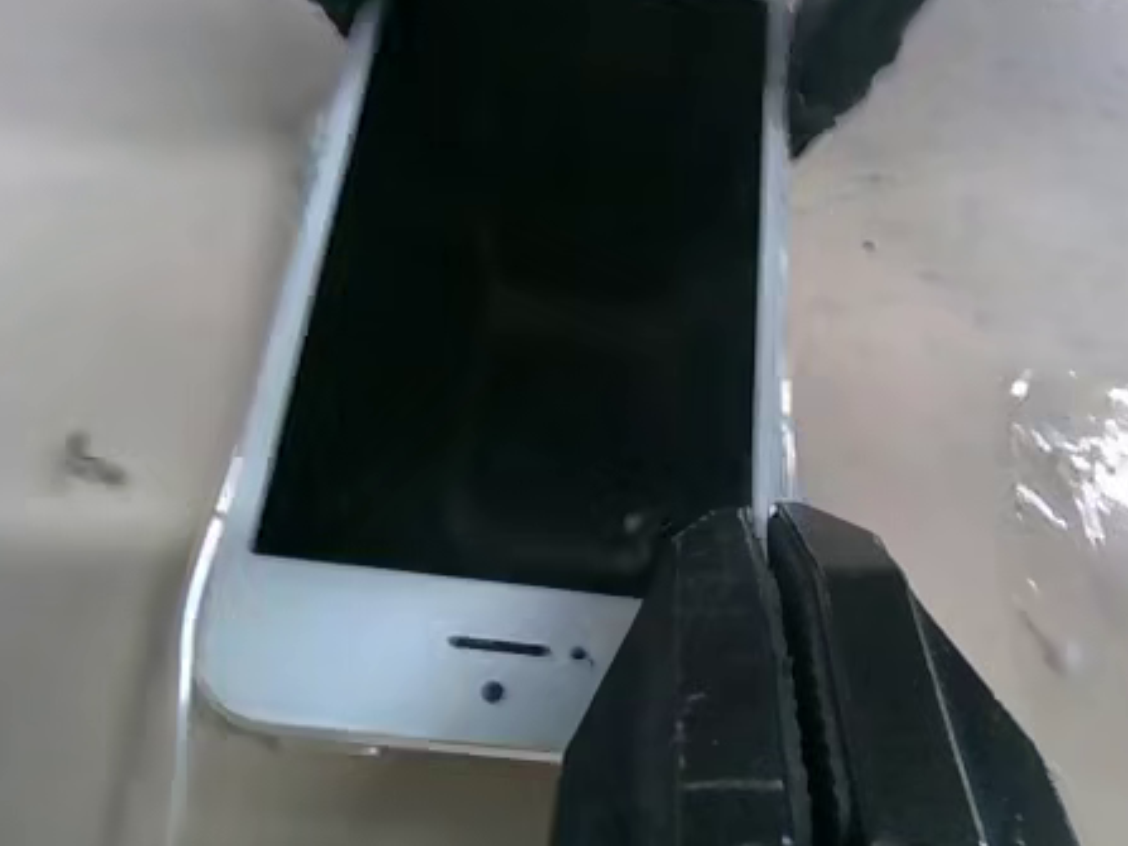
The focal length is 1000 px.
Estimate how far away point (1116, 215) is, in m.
0.155
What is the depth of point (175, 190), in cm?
12.3
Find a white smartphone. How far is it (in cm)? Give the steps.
Position in the image: (523, 369)
Endpoints: (291, 266), (780, 391)
Apparent span = sqrt((780 - 291)^2 + (391 - 266)^2) = 505 px
Real span ≈ 5.6 cm
Distance from the camera = focal length * real span / apparent span = 1000 * 5.6 / 505 = 11.1 cm
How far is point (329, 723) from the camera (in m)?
0.093
